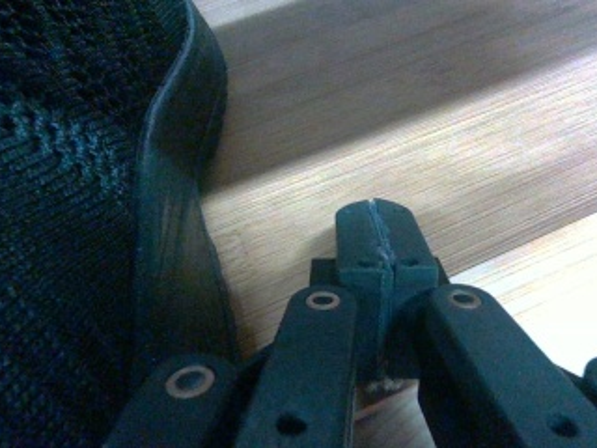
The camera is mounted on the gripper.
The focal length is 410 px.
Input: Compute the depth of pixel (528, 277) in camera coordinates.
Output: 10.1 cm
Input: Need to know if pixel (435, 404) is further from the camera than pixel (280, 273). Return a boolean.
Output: False
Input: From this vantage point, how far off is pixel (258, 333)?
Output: 9.2 cm
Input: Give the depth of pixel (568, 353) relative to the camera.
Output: 8.8 cm
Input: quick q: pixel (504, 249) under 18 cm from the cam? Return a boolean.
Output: True
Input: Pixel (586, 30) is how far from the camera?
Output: 14.6 cm
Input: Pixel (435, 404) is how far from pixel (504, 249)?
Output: 5.6 cm
